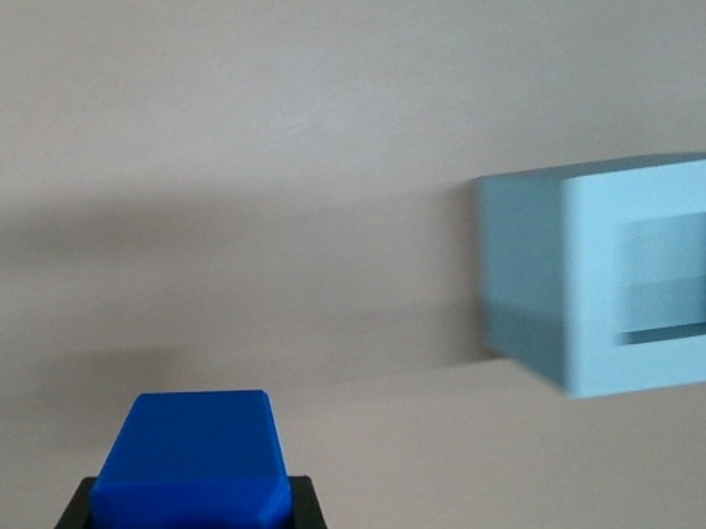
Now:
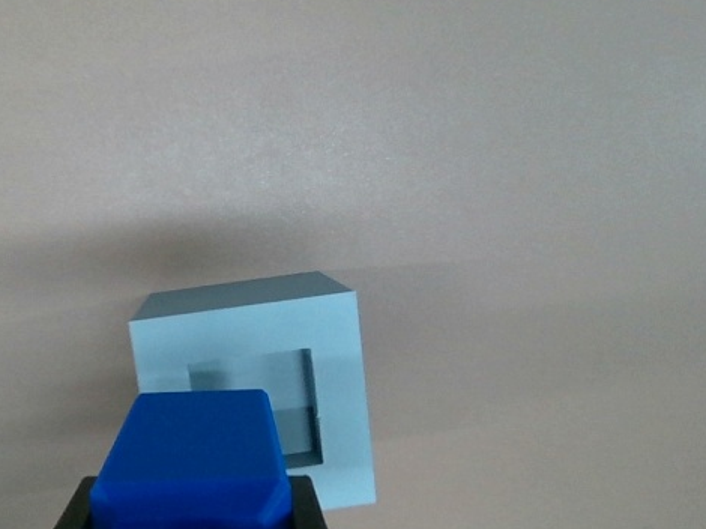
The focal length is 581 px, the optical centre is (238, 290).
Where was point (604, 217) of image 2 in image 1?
out of view
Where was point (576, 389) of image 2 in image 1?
out of view
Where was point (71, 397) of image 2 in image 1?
[375, 289]
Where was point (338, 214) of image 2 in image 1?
[653, 101]
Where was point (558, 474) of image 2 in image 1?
out of view
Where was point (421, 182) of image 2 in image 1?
out of view
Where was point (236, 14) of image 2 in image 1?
out of view
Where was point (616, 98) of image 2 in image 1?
out of view
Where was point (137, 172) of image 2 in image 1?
[458, 55]
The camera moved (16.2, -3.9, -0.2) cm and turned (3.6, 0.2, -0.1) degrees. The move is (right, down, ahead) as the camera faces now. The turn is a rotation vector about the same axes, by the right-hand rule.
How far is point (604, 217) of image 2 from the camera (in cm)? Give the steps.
In image 1: out of view, so can't triangulate
Depth by eye ≈ 31.2 cm
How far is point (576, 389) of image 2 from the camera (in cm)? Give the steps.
In image 1: out of view, so can't triangulate
Depth by eye ≈ 32.3 cm
